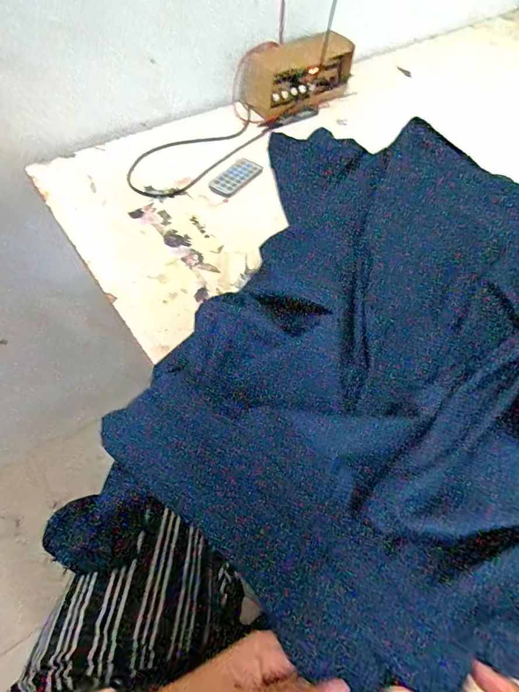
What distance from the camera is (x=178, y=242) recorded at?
1.720 ft

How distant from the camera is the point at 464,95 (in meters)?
0.792

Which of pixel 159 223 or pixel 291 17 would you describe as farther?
pixel 291 17

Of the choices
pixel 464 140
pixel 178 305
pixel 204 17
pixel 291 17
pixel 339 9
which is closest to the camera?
pixel 178 305

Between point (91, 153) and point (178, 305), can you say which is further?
point (91, 153)

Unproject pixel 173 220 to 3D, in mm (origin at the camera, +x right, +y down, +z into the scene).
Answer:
(-115, -167, 548)

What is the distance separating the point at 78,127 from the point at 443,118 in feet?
2.063

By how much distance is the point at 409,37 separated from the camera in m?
0.875

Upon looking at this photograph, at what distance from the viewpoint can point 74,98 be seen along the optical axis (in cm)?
52.5

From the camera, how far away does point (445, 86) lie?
2.614 feet

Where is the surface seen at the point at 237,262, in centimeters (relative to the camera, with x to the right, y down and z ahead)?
(-2.8, -10.4, 51.2)

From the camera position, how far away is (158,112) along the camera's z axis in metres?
0.647

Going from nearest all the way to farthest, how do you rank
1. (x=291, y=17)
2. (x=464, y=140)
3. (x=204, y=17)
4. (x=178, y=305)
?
(x=178, y=305)
(x=204, y=17)
(x=291, y=17)
(x=464, y=140)

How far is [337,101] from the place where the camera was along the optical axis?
71.6cm

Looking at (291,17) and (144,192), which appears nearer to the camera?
(144,192)

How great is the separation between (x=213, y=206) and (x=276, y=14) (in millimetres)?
358

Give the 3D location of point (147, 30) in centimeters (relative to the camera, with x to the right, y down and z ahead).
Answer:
(-15.2, -42.9, 56.0)

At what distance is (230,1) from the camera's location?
61.1 cm

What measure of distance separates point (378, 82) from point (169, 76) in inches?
15.64

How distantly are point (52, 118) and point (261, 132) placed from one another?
30.1cm

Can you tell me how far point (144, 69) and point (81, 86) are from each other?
0.357 ft

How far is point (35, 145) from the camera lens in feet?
1.678

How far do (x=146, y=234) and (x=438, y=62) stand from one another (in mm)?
736
